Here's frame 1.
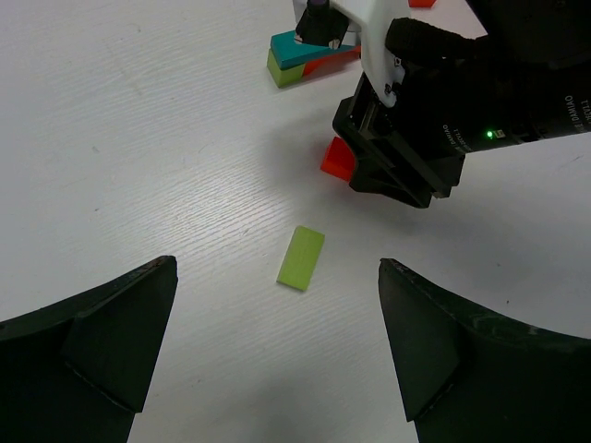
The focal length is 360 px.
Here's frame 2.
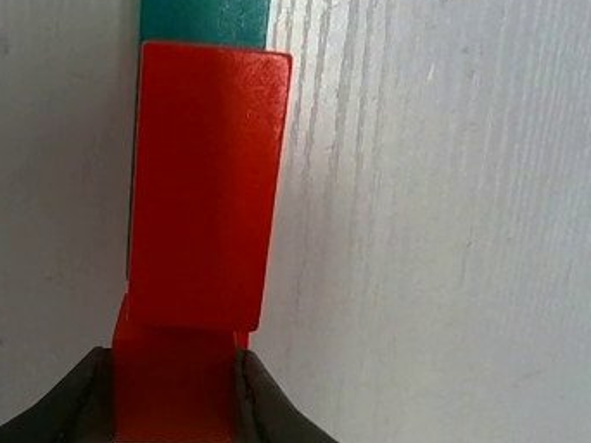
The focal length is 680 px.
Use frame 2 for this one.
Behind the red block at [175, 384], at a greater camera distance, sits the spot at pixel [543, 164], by 6.2 cm.
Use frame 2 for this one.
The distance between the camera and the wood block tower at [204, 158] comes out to 11.4 cm.
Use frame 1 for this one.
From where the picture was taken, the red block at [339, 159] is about 31.1 cm away.
